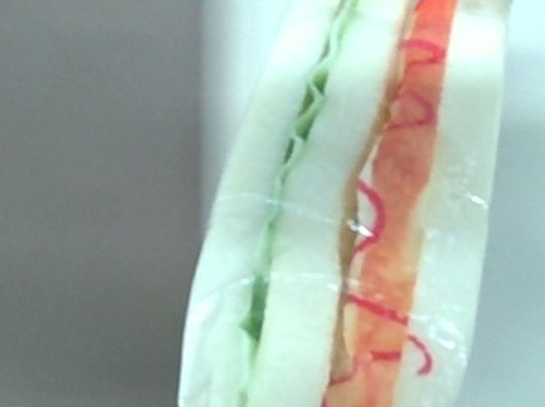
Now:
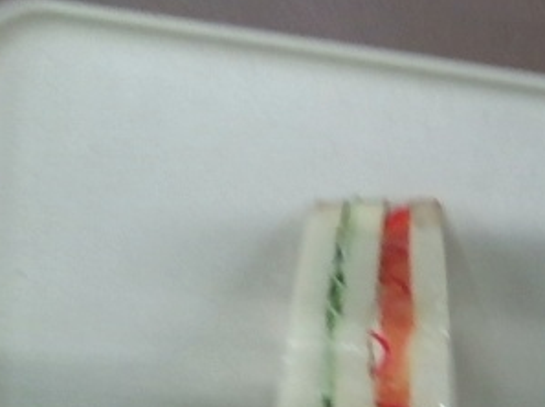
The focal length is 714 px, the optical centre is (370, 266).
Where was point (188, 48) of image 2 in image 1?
out of view
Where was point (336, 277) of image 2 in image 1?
moved
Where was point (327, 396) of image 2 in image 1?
moved
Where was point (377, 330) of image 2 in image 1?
moved
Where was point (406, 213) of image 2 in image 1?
moved
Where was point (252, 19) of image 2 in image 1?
out of view
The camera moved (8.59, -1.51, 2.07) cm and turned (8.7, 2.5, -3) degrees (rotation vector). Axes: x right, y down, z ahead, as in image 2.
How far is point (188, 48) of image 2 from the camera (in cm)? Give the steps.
Match in image 1: out of view, so can't triangulate
Estimated depth: about 25.0 cm
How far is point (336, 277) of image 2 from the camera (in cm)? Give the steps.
Match in image 1: it moved, so can't triangulate
Estimated depth: about 21.6 cm
